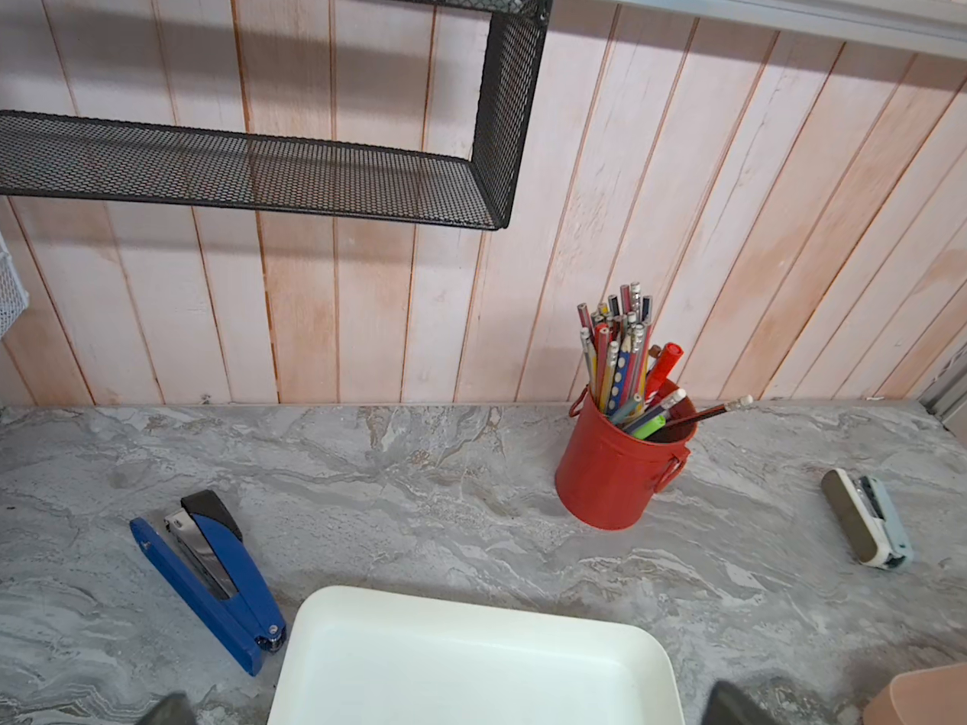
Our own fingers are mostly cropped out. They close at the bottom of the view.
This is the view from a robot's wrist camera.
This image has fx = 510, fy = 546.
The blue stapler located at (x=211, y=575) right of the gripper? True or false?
False.
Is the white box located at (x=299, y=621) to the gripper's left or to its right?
For the white box located at (x=299, y=621), it's left.
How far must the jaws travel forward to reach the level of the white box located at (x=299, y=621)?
19.1 cm along the approach axis.
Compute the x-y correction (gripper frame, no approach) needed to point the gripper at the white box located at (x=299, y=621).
To center the white box located at (x=299, y=621) on the tool axis, the gripper moves 10.2 cm left and 18.6 cm down.
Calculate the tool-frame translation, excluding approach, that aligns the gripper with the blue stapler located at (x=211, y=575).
The sideways and vertical offset from the gripper's axis to the blue stapler located at (x=211, y=575) is 17.7 cm left and 18.4 cm down.
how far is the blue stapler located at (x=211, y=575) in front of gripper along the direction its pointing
The blue stapler located at (x=211, y=575) is 22.9 cm ahead.
